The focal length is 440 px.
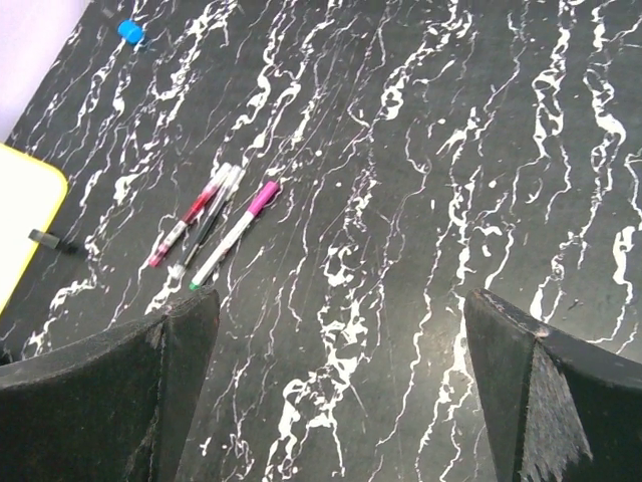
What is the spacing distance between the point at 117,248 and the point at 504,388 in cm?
51.2

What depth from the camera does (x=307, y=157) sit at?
485mm

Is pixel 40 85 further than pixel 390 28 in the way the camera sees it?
Yes

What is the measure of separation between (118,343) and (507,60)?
0.471m

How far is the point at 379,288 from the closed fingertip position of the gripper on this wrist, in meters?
0.260

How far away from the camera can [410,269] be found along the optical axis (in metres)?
0.398

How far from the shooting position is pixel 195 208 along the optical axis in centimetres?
50.4

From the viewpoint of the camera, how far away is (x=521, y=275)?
1.187ft

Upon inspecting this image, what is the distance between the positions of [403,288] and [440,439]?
5.11 inches

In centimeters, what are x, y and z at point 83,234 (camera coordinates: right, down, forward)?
(-28.8, -0.8, 55.9)

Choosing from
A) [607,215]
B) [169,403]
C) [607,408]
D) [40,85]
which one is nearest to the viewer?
[607,408]

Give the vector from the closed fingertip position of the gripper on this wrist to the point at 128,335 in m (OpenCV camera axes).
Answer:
(-0.050, 0.002, -0.047)

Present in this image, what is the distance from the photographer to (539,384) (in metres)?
0.085

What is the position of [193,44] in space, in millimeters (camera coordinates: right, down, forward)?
(-175, -271, 620)

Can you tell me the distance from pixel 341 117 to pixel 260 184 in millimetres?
117

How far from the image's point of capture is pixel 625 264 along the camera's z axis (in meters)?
0.335

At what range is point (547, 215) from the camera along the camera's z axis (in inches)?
14.64

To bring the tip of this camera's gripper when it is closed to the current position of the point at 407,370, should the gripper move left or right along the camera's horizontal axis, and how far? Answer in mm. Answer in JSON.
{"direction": "right", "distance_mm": 68}

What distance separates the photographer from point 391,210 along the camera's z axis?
0.427 m

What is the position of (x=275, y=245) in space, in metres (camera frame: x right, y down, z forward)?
(-0.046, 0.005, 0.458)

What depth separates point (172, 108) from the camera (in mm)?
586

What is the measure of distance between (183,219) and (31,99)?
38.9 centimetres

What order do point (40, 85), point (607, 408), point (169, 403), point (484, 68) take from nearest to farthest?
point (607, 408)
point (169, 403)
point (484, 68)
point (40, 85)

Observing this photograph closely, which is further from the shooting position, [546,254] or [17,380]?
[546,254]

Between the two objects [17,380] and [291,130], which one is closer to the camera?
[17,380]

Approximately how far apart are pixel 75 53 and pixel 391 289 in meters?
0.631

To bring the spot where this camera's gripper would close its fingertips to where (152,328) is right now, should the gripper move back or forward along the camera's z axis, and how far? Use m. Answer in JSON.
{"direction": "back", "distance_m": 0.042}
